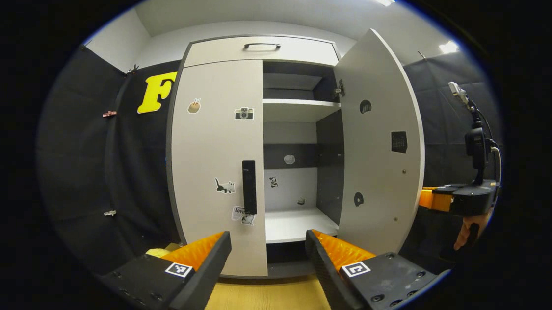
Let me check the distance from point (229,228) to the shoe cabinet near (260,49).
A) 1.010 m
B) 0.623 m
B)
Which sits further from the lens, the shoe cabinet near (260,49) or point (306,200)?
A) point (306,200)
B) the shoe cabinet near (260,49)
A)
checking depth order, point (267,97) or point (229,228) nearer the camera?
A) point (267,97)
B) point (229,228)
B)
What's the camera's distance to point (323,159)?
A) 0.285 m
B) 0.627 m
B)
From this vantage point, how far off is point (308,208)?
A) 0.678 m
B) 1.275 m
C) 2.400 m
D) 0.360 m
A)
Going by depth from the camera, is point (338,138) the nearer one relative to point (266,242)?
A) No
B) Yes
A)
